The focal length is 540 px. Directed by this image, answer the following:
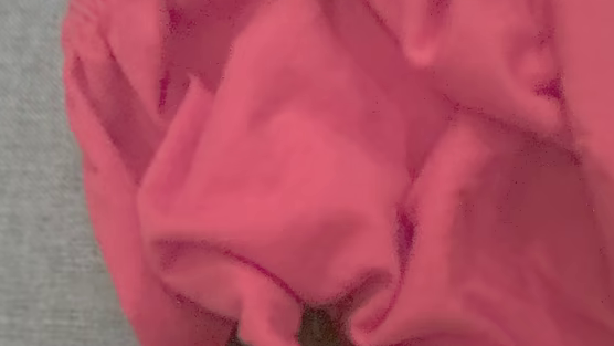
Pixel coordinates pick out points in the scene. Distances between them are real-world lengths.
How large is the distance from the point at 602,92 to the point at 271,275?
0.182ft

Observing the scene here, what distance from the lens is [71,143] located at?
117 mm

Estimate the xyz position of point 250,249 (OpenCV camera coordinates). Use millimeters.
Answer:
(-9, 12, 86)

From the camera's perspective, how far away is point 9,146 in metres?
0.117

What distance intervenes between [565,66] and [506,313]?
4.1 centimetres

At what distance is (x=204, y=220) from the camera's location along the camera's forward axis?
8.7cm

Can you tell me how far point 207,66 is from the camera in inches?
4.34

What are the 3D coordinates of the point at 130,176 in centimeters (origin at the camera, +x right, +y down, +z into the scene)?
(-3.3, 0.1, 10.3)

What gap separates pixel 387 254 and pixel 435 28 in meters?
0.039

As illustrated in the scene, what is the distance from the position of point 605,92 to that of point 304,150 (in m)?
0.045

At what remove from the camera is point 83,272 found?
10.5cm

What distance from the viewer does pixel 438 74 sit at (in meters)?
0.093

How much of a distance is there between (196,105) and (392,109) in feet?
0.117

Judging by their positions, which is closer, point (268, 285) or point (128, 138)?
point (268, 285)

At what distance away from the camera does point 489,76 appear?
8.7 cm

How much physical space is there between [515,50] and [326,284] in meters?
0.046

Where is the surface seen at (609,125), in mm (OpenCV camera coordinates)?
(41, -6, 78)

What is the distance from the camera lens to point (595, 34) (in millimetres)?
82

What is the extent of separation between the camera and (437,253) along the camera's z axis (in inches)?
3.44
